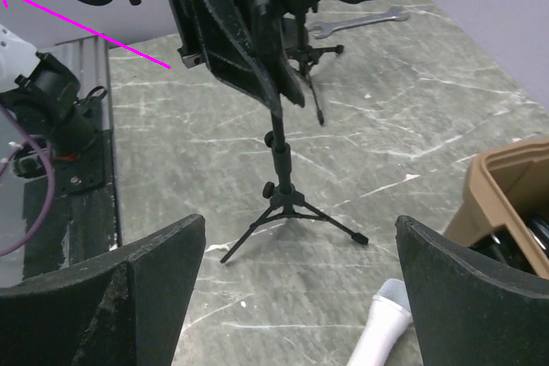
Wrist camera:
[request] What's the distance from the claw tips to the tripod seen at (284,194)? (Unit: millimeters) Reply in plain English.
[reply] Around 249 millimetres, I'd say.
